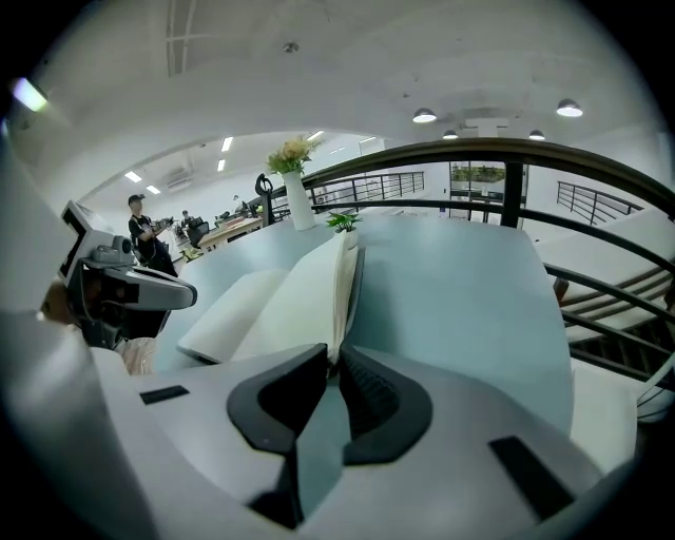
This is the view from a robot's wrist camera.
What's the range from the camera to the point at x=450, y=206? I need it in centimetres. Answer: about 53.5 cm
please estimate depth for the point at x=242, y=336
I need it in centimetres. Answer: about 17.5 cm
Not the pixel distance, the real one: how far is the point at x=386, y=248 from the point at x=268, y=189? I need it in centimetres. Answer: about 123.6 cm
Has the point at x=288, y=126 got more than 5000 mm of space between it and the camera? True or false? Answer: false
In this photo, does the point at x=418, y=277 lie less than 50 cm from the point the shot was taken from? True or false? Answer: true
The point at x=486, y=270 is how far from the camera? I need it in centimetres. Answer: about 21.3 cm
